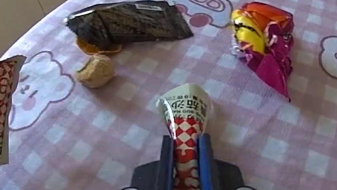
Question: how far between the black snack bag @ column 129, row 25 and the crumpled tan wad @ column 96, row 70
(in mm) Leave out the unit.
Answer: 42

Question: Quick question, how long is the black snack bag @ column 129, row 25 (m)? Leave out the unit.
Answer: 0.086

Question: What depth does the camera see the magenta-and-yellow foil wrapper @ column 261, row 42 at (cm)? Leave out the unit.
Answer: 14.3

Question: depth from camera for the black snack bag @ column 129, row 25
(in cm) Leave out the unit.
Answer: 18.4

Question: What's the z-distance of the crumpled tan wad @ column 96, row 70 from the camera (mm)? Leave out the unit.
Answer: 163

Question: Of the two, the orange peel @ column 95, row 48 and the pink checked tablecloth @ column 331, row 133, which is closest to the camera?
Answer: pink checked tablecloth

